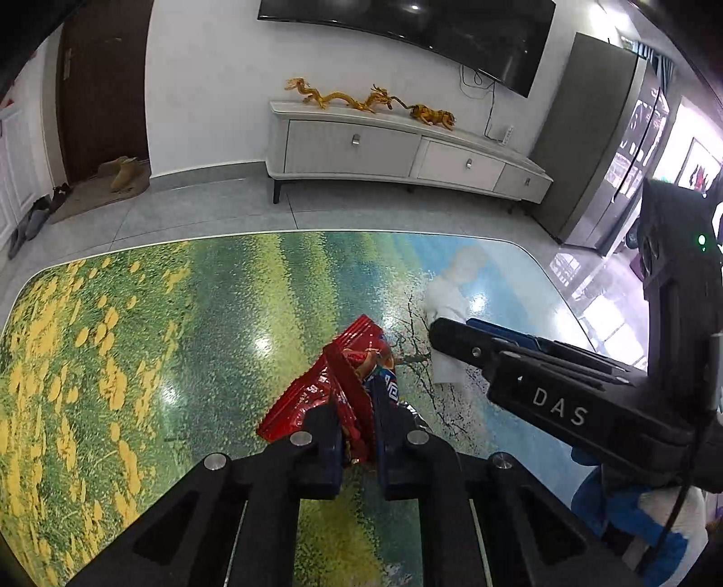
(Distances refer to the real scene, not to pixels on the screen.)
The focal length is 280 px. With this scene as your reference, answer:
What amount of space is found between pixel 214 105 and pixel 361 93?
0.66 metres

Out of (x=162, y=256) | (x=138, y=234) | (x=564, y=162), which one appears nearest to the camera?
(x=162, y=256)

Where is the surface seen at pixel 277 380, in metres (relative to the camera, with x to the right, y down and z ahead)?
(-0.041, 0.034, 0.138)

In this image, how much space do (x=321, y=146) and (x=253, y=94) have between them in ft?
1.43

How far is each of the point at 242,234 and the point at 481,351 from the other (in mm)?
187

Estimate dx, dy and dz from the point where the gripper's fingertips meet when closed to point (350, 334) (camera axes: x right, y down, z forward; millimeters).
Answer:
(-3, -24, 16)

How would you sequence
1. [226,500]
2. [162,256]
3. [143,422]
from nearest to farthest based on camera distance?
[226,500] < [143,422] < [162,256]

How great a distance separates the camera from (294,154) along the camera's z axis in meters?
0.92

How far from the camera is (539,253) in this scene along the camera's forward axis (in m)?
1.34

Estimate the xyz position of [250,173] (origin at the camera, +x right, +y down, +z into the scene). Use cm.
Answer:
(-51.7, -68.5, 116.5)

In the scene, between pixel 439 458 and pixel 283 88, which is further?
pixel 283 88

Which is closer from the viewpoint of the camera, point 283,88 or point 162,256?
point 162,256

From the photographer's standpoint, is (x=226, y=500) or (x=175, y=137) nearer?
(x=226, y=500)

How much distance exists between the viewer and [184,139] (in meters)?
0.90

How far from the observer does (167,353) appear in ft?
0.43

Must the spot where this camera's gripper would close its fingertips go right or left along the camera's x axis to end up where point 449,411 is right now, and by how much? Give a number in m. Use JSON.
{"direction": "right", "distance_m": 0.053}

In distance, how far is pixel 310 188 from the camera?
119.1 centimetres

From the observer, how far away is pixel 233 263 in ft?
0.60

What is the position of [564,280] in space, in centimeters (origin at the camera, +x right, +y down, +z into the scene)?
(115.8, -18.8, 123.1)

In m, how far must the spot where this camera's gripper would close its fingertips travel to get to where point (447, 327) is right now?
0.06

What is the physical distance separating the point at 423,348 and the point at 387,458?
0.339ft

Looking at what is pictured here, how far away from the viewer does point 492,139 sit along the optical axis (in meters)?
1.38

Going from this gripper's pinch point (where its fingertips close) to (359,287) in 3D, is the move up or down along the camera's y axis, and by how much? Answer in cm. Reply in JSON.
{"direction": "up", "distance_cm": 5.3}

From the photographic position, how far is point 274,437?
111 mm

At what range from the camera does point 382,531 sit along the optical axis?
99 millimetres

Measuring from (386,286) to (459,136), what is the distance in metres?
1.37

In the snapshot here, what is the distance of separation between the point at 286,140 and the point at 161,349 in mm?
991
